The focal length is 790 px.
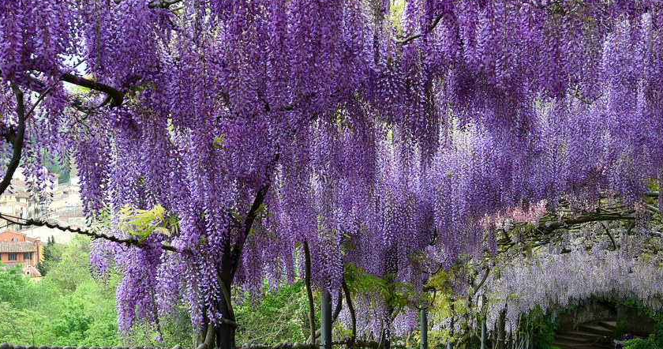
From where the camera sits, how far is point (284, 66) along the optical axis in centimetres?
314

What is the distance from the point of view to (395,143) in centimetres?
616

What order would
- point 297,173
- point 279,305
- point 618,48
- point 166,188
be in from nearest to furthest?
point 166,188, point 297,173, point 618,48, point 279,305

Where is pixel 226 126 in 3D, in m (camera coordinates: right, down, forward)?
(-0.47, -0.22, 3.58)

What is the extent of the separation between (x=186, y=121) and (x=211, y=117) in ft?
0.60

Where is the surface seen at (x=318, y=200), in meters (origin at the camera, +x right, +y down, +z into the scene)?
(-0.10, 0.20, 5.95)

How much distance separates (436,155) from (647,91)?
228 centimetres

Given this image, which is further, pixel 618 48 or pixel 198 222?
pixel 618 48

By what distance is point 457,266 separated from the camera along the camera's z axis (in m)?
11.0

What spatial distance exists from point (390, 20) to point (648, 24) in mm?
1707

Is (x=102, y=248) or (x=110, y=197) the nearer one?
(x=110, y=197)

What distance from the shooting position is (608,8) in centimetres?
393

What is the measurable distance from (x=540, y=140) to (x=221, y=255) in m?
4.32

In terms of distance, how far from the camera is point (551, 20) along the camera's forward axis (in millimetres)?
3891

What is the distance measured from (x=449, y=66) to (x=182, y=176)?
160 cm

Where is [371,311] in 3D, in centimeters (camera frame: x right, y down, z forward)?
(41, 142, 824)

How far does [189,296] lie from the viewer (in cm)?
390

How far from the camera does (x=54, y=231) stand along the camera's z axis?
5501 cm

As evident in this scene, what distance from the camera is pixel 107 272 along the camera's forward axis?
4.91m

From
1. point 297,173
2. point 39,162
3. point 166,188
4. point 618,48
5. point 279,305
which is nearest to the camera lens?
point 39,162

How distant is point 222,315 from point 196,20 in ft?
5.17

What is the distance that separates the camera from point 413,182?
7302 mm
